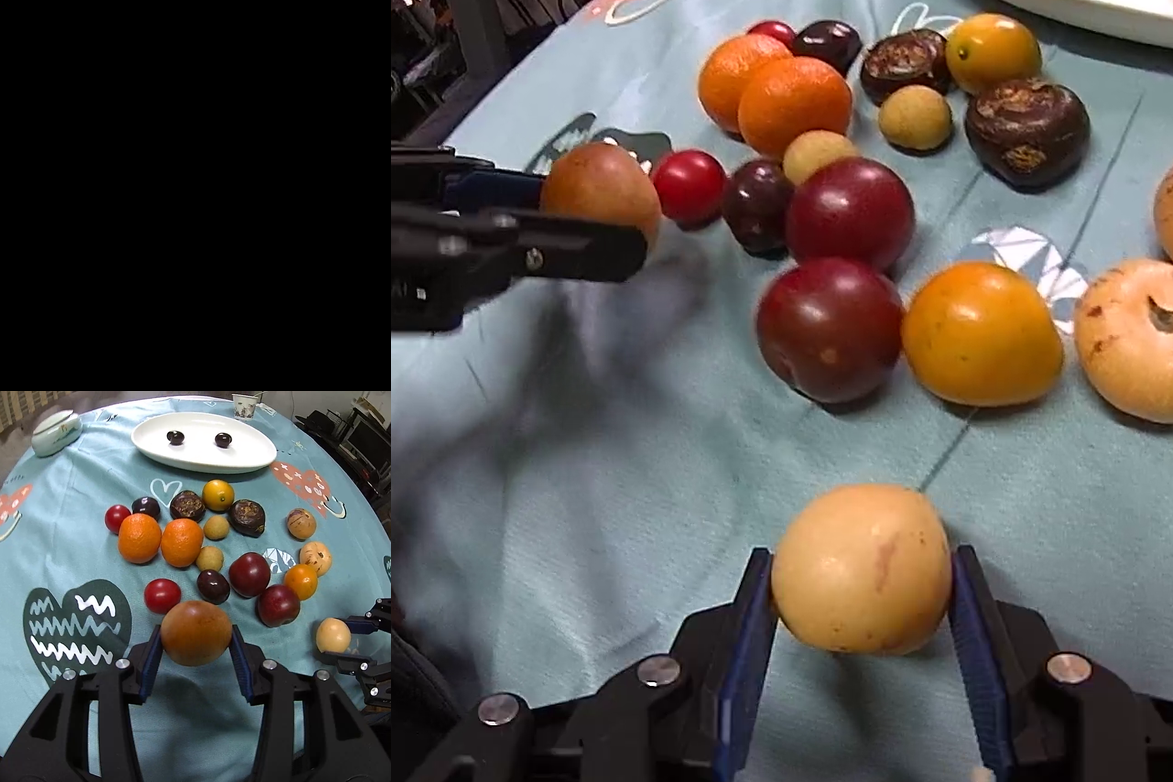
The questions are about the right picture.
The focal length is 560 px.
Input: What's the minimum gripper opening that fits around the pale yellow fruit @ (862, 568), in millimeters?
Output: 34
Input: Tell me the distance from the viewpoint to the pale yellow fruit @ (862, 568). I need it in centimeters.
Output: 9.7
